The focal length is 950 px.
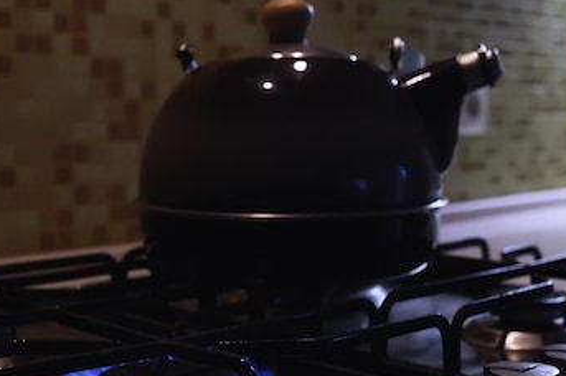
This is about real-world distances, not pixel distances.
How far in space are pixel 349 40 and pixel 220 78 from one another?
0.58 metres

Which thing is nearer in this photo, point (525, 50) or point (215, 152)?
point (215, 152)

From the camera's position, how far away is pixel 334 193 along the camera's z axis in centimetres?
66

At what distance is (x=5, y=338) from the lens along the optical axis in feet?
2.18

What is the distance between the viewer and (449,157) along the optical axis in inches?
30.6

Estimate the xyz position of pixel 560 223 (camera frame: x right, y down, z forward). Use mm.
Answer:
(423, 55, 1482)

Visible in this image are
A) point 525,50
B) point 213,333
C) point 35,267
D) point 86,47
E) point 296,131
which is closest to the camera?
point 213,333

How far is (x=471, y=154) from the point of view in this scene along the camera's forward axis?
4.88 feet

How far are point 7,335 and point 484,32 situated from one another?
1.06 metres

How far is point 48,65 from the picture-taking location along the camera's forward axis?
0.94 meters

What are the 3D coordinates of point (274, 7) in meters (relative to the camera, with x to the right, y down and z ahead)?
(-0.01, -0.14, 0.77)

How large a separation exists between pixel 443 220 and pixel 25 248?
2.23ft

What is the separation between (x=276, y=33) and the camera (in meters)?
0.77

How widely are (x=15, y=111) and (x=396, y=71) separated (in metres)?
0.38

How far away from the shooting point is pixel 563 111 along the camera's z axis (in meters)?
1.72

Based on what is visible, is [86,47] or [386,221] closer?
[386,221]

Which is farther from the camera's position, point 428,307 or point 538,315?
point 428,307

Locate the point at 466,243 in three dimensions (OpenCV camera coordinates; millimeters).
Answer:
(190, 58, 1004)

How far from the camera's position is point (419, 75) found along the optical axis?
755 mm

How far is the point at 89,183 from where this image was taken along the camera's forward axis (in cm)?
99

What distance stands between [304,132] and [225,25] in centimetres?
49

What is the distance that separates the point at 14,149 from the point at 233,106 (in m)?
0.33

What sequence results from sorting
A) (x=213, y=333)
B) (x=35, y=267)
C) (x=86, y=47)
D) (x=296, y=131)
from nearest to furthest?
(x=213, y=333)
(x=296, y=131)
(x=35, y=267)
(x=86, y=47)
